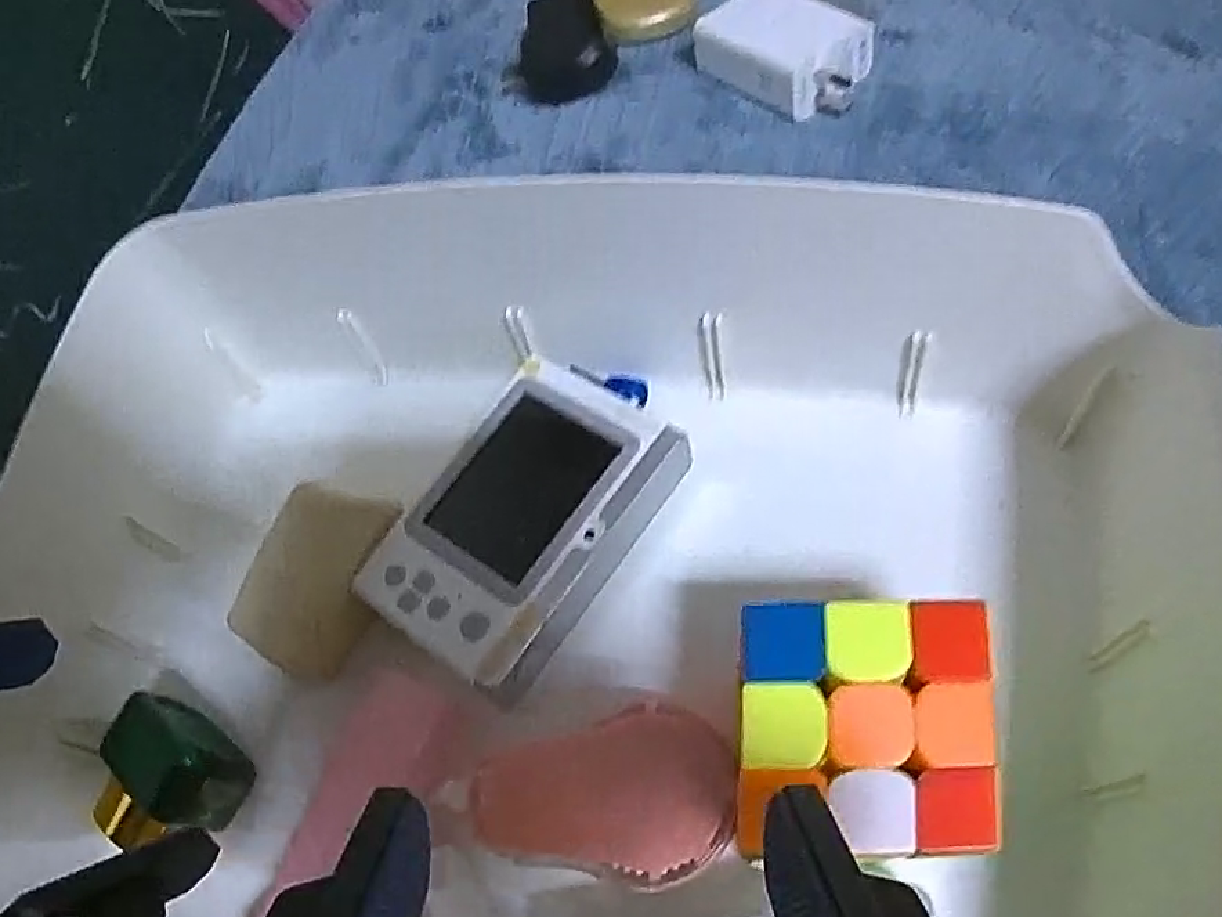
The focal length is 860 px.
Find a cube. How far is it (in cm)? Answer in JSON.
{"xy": [871, 718], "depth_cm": 16.3}
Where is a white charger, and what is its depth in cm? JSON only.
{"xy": [781, 47], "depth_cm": 27.4}
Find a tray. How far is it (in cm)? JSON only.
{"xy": [1182, 580], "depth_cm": 15.7}
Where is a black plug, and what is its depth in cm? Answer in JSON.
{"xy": [567, 47], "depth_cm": 29.5}
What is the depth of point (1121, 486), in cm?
19.6
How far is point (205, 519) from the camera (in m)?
0.28
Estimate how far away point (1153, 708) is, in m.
0.16
